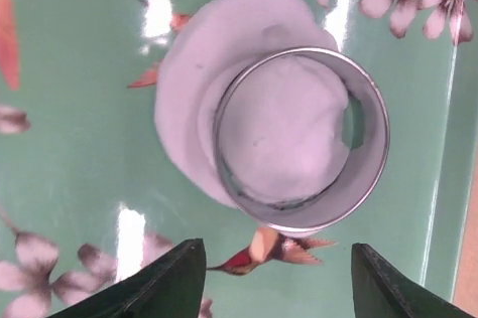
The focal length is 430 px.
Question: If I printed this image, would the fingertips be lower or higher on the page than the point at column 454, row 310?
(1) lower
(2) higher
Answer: (2)

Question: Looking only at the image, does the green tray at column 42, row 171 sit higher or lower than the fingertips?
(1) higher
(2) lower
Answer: (1)

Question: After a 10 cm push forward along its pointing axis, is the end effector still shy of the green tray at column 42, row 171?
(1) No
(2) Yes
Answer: (1)

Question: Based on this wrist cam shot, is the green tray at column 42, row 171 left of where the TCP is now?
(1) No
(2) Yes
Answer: (2)

